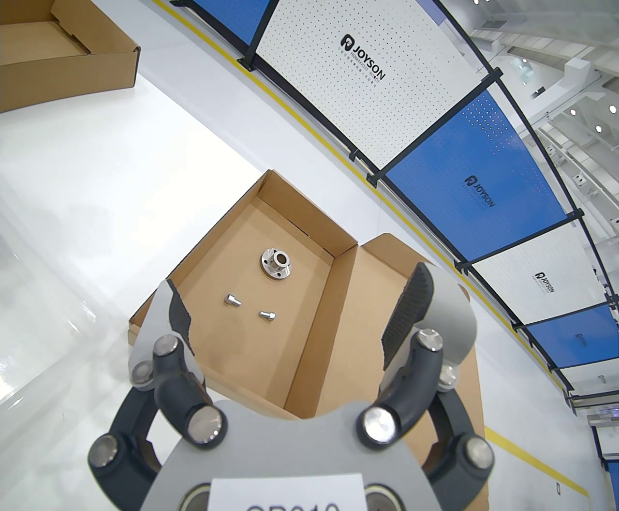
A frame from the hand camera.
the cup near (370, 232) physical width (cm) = Not in the image.
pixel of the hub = (275, 263)
